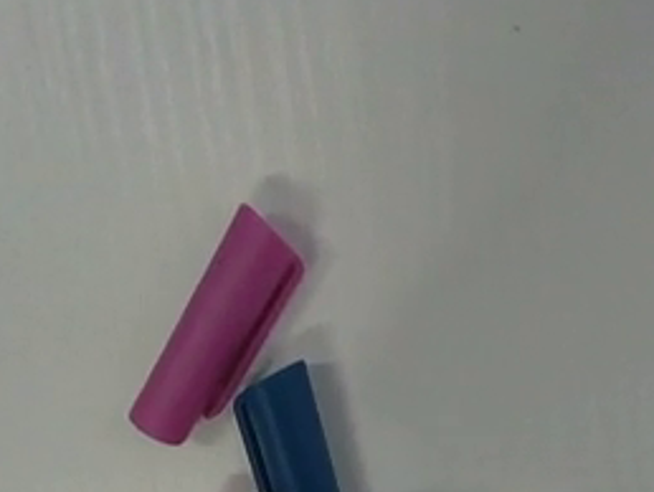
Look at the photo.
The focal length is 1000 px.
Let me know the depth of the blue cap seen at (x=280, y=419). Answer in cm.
16.8 centimeters
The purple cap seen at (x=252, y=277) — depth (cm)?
16.5 centimeters
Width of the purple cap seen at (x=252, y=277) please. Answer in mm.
14 millimeters
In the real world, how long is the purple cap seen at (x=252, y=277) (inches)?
1.6 inches
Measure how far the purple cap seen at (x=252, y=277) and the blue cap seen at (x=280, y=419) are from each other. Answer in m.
0.024 meters
